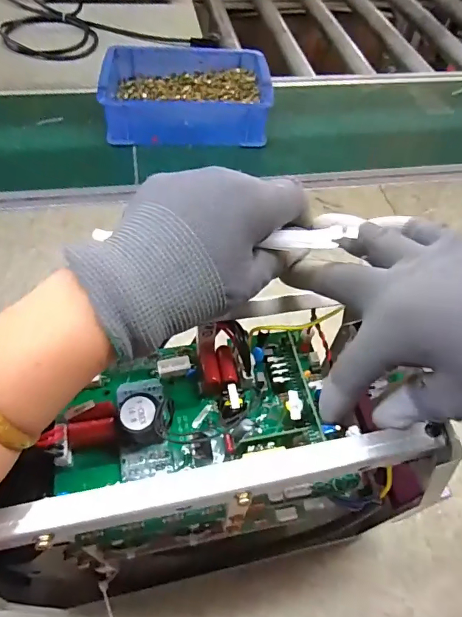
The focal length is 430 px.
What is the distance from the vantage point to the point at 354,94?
89.5 centimetres

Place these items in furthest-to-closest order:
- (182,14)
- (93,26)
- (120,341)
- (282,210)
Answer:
(182,14), (93,26), (282,210), (120,341)

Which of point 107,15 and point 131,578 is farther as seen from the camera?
point 107,15

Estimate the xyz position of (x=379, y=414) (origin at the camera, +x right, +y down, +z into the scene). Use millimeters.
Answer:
(82, 59, 238)

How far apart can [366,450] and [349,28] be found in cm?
147.5

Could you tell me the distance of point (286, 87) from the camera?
87.0 centimetres

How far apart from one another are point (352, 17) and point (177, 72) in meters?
0.816

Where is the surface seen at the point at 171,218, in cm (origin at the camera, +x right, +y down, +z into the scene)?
(-2.8, -4.3, 20.4)

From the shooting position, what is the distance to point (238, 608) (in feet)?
1.242

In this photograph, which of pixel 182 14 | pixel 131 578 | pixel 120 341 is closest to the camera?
pixel 120 341

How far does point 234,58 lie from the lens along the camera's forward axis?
82.8 centimetres

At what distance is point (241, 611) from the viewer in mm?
378

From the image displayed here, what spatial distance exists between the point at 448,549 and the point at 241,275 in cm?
37.8

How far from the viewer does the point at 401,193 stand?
2.380 ft

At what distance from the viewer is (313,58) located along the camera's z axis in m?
1.352

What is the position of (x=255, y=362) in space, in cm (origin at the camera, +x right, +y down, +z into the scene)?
(1.7, 3.7, 29.5)

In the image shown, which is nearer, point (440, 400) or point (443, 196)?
point (440, 400)

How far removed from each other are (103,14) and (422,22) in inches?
33.82

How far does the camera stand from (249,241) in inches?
8.47

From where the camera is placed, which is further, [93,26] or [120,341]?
[93,26]

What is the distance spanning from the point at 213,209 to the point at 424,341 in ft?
0.368

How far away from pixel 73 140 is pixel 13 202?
0.206 meters

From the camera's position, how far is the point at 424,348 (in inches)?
7.37
